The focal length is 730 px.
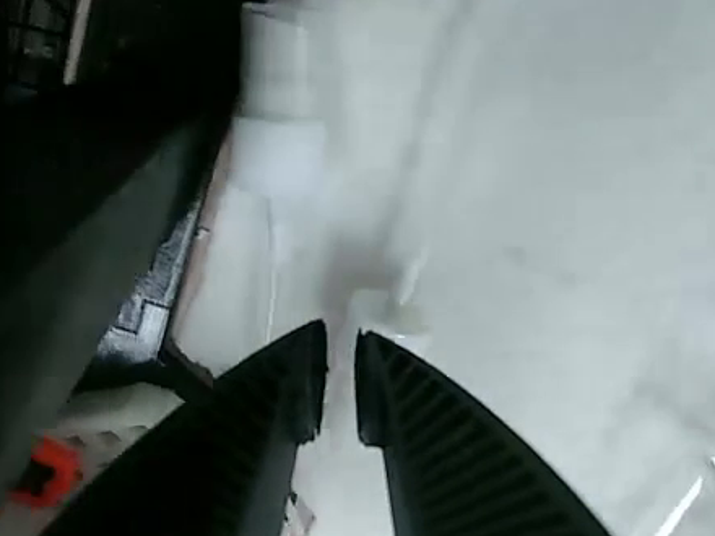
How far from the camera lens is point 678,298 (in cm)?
19.6

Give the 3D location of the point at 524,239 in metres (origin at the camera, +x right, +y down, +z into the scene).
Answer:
(0.046, -0.008, 0.199)

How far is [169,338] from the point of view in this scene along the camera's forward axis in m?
0.216

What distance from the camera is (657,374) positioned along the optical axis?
20.2 cm

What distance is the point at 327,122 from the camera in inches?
7.71

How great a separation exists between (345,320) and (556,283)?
6.0cm

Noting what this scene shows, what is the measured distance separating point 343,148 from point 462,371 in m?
0.072

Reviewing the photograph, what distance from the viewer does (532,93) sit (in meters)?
0.190

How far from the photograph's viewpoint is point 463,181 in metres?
0.198

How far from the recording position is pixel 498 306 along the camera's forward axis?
0.669ft

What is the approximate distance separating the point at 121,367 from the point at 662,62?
17.1cm

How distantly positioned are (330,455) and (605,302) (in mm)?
97

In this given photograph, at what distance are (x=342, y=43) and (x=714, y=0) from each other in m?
0.093

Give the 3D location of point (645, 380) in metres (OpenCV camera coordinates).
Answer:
(0.081, 0.032, 0.203)

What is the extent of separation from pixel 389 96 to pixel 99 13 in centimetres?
7.7

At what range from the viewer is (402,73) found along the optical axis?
19.2 cm

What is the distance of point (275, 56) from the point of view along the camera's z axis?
18.8 cm

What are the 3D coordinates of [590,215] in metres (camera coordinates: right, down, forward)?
(0.063, -0.014, 0.195)
